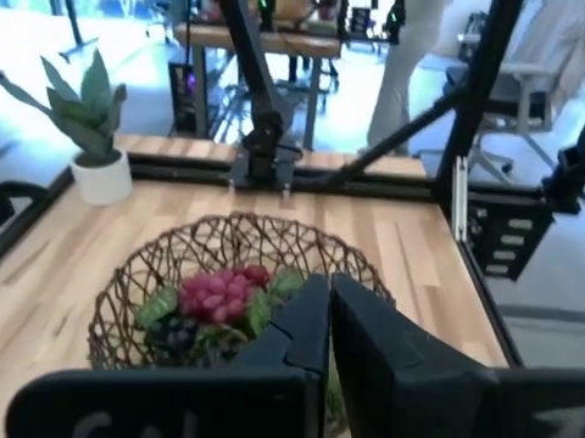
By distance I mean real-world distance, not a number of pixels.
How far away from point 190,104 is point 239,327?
2540mm

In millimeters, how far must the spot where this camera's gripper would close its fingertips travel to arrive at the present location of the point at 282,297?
341

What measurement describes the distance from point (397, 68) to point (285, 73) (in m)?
1.358

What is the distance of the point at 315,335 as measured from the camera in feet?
0.226

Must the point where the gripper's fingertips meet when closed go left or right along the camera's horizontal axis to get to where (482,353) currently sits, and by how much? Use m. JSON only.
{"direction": "right", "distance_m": 0.238}

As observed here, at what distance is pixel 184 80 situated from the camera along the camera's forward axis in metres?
2.661

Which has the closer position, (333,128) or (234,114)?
(234,114)

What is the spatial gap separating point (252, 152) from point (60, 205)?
361 mm

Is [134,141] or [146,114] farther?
[146,114]

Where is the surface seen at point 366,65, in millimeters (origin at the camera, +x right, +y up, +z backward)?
(840, 1756, -4504)

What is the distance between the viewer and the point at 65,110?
594 millimetres

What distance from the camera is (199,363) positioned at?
1.324 feet

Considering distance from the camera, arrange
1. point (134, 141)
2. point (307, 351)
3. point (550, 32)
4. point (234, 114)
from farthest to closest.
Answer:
1. point (234, 114)
2. point (550, 32)
3. point (134, 141)
4. point (307, 351)

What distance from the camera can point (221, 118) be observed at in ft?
8.502

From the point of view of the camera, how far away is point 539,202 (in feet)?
2.568

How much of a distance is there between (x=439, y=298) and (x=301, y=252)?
225mm

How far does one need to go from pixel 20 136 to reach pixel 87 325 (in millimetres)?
2791

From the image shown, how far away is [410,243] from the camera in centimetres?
68.8

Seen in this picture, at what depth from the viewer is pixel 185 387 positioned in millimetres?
35

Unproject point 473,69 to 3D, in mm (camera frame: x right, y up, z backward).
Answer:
(294, 243, -640)

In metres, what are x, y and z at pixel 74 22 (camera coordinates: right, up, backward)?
(-2.408, 2.179, -4.341)

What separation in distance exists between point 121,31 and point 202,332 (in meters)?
5.649

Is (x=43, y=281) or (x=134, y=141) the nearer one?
(x=43, y=281)

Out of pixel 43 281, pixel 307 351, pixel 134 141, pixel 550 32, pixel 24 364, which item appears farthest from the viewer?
pixel 550 32

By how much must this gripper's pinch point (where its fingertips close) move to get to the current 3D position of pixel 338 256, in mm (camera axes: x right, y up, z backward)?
(51, -29, -418)

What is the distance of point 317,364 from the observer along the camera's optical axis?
6.0cm

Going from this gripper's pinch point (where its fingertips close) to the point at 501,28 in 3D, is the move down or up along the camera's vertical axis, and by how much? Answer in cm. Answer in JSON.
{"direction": "up", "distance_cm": 30.7}
